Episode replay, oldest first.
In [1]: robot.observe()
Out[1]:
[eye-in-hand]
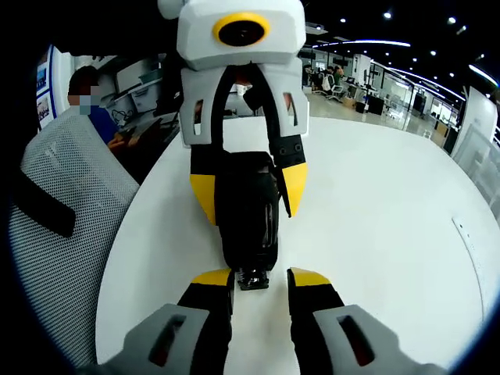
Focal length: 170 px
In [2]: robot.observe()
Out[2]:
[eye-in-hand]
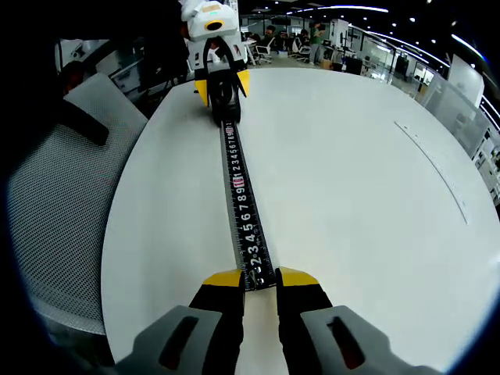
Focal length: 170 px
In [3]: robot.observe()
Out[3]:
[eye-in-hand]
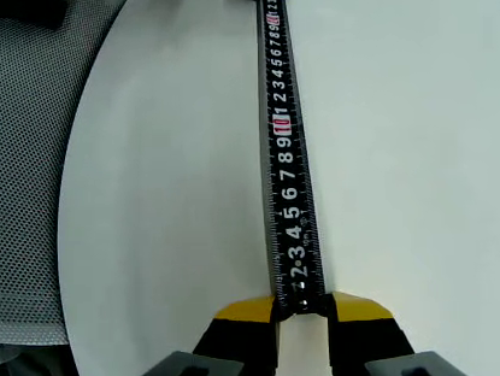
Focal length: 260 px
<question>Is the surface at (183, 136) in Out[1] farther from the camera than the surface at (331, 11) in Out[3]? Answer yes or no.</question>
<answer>No.</answer>
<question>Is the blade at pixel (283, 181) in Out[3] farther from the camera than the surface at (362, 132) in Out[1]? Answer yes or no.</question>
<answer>No.</answer>
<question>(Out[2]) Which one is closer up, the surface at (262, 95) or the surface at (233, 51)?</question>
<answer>surface at (233, 51)</answer>
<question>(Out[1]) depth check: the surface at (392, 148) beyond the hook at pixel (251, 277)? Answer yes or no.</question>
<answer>Yes.</answer>
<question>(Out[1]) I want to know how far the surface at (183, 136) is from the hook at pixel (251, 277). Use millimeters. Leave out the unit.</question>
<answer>122</answer>
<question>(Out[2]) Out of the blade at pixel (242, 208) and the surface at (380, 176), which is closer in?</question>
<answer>blade at pixel (242, 208)</answer>
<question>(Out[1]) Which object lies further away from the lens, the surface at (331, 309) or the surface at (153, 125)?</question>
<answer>surface at (153, 125)</answer>
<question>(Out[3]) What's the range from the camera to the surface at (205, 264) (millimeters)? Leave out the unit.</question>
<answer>140</answer>
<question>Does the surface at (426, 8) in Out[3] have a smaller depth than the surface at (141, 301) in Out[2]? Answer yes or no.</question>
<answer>No.</answer>
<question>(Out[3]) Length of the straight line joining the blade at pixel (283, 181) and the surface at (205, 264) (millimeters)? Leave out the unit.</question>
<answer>65</answer>
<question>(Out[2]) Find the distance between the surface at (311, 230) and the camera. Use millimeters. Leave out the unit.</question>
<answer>145</answer>
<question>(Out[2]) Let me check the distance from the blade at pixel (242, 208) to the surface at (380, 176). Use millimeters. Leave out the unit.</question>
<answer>184</answer>
